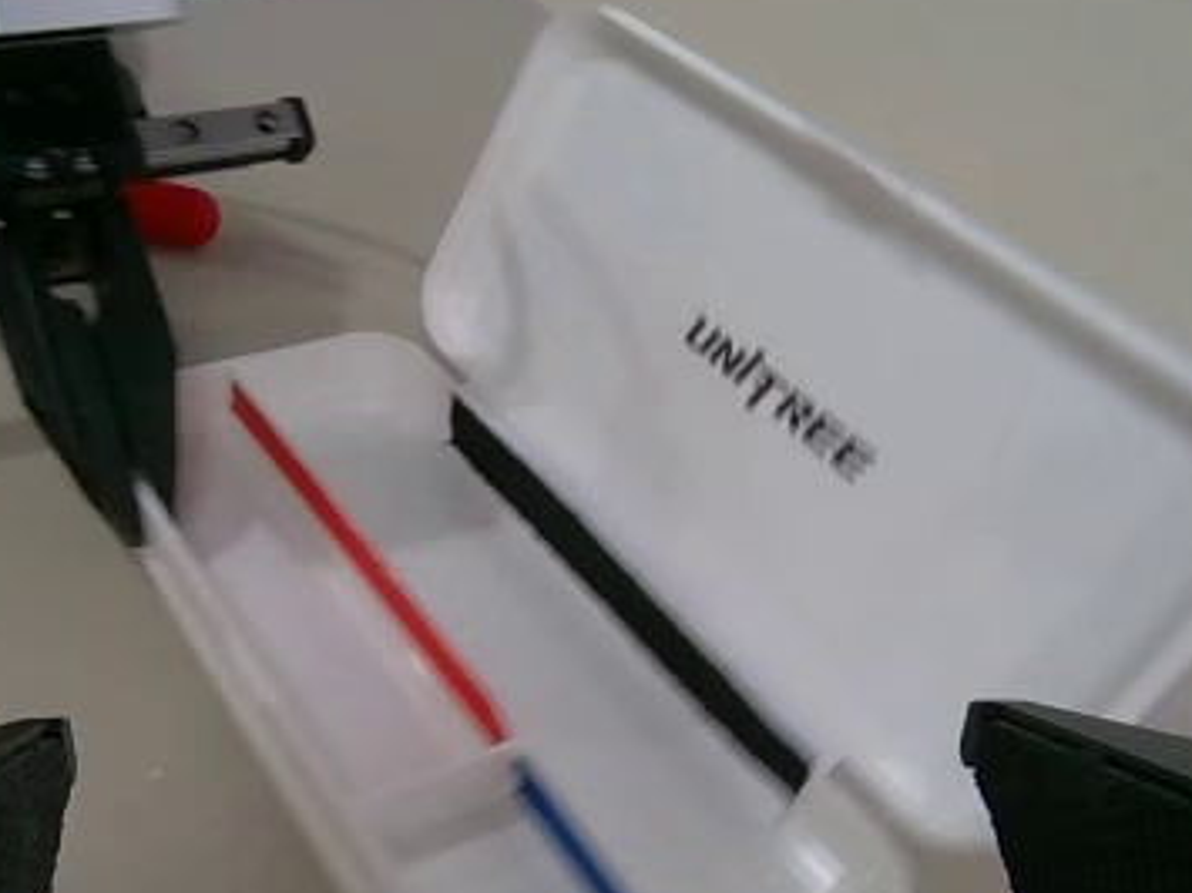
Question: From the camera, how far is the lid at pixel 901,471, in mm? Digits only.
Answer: 241

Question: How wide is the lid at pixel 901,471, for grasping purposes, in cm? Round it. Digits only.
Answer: 10

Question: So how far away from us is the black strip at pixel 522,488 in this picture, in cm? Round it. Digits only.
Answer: 32

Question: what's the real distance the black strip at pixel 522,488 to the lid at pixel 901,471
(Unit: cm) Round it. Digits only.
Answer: 10

